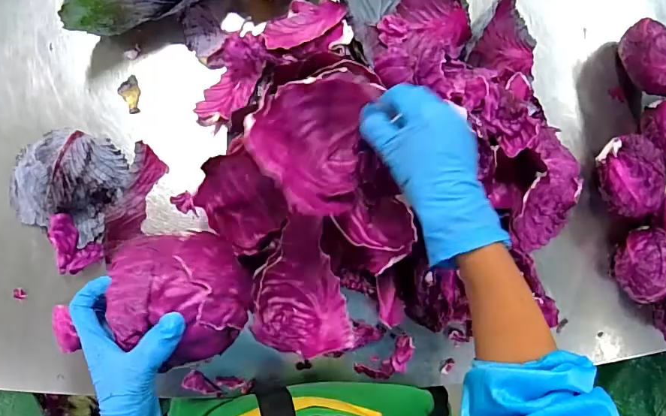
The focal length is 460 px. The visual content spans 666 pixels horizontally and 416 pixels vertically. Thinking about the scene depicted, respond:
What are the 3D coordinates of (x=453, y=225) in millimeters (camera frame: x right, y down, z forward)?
(88, 11, 328)

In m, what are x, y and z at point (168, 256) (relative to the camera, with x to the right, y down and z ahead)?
(-0.125, 0.036, 0.333)

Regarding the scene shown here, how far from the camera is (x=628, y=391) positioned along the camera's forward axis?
964 millimetres

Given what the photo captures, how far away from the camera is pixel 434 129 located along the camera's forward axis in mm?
331

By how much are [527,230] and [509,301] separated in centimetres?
18.9

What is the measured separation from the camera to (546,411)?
0.925 feet

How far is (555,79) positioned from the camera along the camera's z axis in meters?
0.52

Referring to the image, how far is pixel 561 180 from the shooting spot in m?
0.45

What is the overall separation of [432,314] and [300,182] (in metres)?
0.21

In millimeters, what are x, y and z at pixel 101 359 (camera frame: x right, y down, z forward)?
(-176, 115, 309)

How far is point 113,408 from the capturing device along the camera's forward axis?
30.1cm

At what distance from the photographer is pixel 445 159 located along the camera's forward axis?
1.079ft

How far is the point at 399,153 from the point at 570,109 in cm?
31.7

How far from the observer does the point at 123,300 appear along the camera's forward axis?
318mm

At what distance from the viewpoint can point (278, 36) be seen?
44.2 centimetres

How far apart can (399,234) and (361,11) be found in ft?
0.77

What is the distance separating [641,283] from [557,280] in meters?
0.11
